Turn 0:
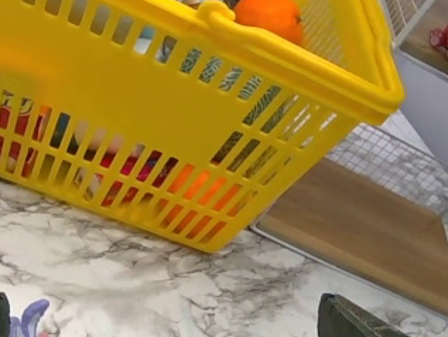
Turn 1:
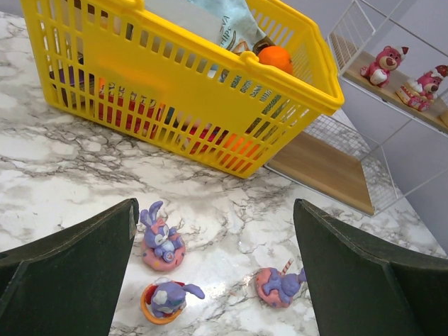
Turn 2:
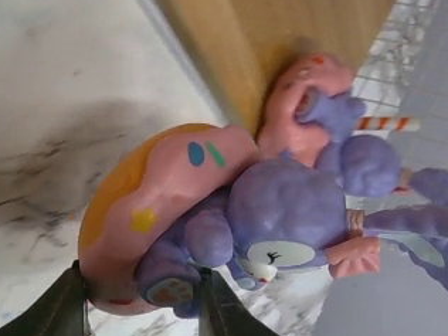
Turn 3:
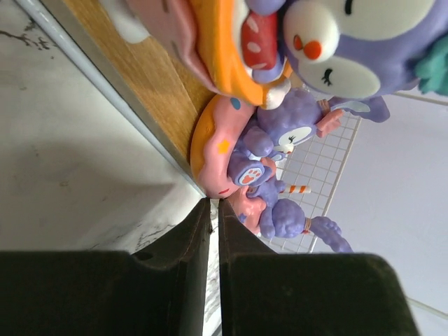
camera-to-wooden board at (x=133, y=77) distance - 8.6 centimeters
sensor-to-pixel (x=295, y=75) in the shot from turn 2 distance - 23.2 centimeters
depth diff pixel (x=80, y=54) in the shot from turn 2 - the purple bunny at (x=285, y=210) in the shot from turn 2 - 3.3 centimeters
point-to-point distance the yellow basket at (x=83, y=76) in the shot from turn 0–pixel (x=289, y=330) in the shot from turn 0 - 30.7 centimeters
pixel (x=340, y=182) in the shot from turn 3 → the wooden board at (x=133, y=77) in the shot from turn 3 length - 42.5 centimeters
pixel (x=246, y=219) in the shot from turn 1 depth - 49.6 centimeters
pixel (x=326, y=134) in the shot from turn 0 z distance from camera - 42.8 centimeters
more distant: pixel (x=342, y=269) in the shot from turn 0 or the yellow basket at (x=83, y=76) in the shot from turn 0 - Pixel (x=342, y=269) in the shot from turn 0
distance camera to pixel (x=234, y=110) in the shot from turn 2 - 22.4 centimeters
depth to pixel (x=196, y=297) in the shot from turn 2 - 13.4 centimeters
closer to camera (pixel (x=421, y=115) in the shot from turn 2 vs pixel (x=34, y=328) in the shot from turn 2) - Pixel (x=34, y=328) in the shot from turn 2
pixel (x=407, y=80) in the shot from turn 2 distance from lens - 46.5 centimeters
